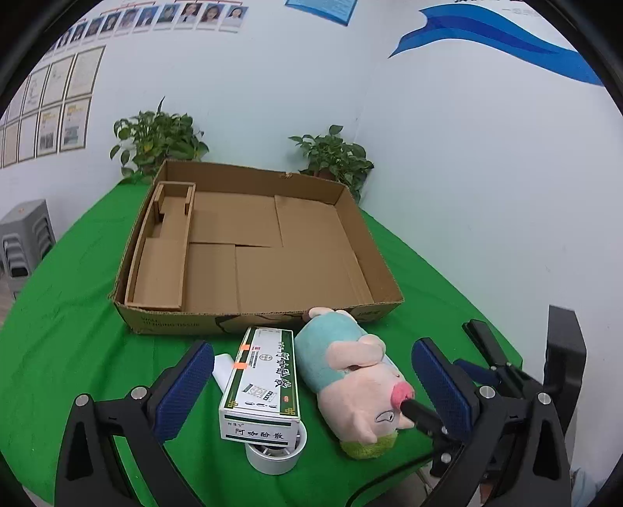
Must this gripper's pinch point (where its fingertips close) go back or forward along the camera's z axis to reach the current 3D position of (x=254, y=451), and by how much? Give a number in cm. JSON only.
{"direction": "forward", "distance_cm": 3.4}

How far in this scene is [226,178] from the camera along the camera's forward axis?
524 millimetres

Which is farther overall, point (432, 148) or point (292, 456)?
point (432, 148)

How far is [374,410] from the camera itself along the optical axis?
216mm

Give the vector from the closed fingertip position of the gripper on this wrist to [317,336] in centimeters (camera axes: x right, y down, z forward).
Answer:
(0.9, 4.5, 15.3)

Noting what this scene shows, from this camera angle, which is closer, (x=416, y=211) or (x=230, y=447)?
(x=230, y=447)

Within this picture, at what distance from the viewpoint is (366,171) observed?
1.21 meters

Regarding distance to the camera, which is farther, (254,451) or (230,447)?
(230,447)

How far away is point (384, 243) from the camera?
861mm

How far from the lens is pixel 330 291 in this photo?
470 millimetres

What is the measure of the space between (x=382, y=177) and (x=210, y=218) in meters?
0.93

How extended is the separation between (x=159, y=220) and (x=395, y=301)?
477mm

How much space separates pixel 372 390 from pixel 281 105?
1375mm

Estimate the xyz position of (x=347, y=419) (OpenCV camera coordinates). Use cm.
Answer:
(4.0, 16.0, 22.0)

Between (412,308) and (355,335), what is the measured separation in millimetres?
314

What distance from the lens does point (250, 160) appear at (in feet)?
4.07

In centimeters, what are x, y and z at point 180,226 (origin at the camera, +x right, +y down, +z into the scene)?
(-24.2, -8.2, 39.4)

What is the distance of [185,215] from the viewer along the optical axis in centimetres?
41.1

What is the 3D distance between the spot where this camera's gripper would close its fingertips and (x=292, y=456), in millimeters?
139

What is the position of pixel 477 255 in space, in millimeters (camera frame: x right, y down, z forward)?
(571, -52, 674)

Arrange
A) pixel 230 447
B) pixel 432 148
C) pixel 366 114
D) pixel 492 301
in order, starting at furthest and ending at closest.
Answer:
pixel 366 114
pixel 432 148
pixel 492 301
pixel 230 447

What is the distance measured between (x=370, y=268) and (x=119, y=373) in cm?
49.8

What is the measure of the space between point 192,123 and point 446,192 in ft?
4.15

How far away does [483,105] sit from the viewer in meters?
0.55

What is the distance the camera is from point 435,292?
2.122ft

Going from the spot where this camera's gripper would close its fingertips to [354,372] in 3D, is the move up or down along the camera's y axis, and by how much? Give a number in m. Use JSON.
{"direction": "down", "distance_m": 0.077}

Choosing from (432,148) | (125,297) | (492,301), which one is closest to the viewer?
(125,297)
